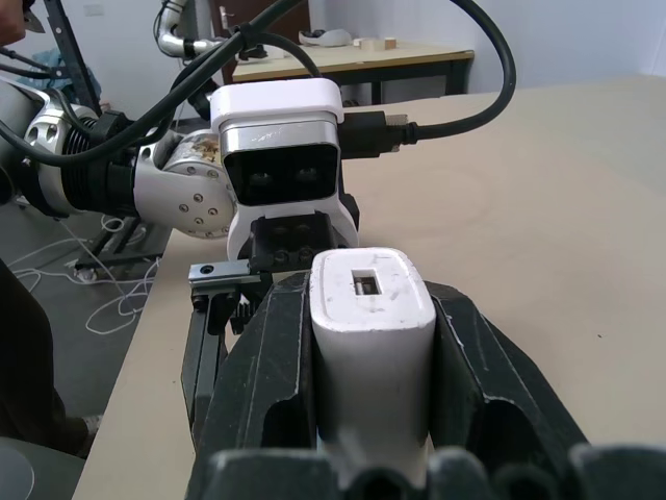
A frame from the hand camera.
How long would a straight line from the spot at pixel x=247, y=299 to the single white charger located at x=367, y=313 be? Use a full sentence.
=> The distance of the spot at pixel x=247, y=299 from the single white charger located at x=367, y=313 is about 0.109m.
From the camera's point of view, is the single white charger located at x=367, y=313 more than 0.18m away? Answer yes or no.
=> no
i need the depth for the spot at pixel x=267, y=236
Use a full sentence.
=> The scene depth at the spot at pixel x=267, y=236 is 0.177m.
what is distance of the spot at pixel x=340, y=115 to the camera
Use a full sentence.
=> By my estimate, the spot at pixel x=340, y=115 is 0.152m from the camera.
the depth at the spot at pixel x=658, y=440? Use a full sentence.
=> From the viewpoint of this photo, the spot at pixel x=658, y=440 is 0.164m away.
closer to camera: the spot at pixel x=247, y=299 or the spot at pixel x=158, y=280? Use a full sentence.
=> Depth-wise, of the spot at pixel x=247, y=299 and the spot at pixel x=158, y=280, the nearer is the spot at pixel x=247, y=299.
Give me the depth of the spot at pixel x=331, y=282. Use a full sentence.
=> From the viewpoint of this photo, the spot at pixel x=331, y=282 is 0.080m away.
what depth is the spot at pixel x=176, y=457 at
Use a full sentence.
=> Measured from the camera, the spot at pixel x=176, y=457 is 0.164m away.
